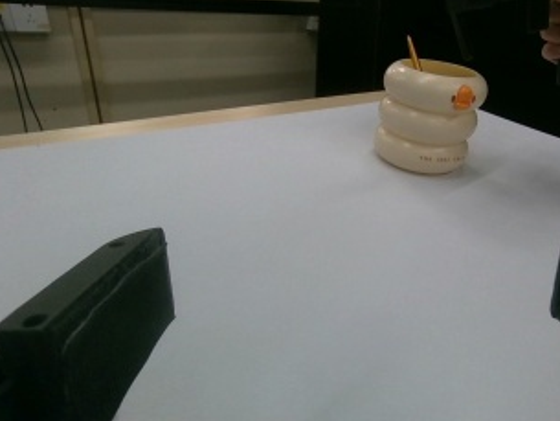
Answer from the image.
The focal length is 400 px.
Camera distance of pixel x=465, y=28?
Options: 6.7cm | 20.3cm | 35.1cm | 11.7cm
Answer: 35.1cm
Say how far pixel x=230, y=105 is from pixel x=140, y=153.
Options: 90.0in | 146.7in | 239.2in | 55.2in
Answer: 55.2in
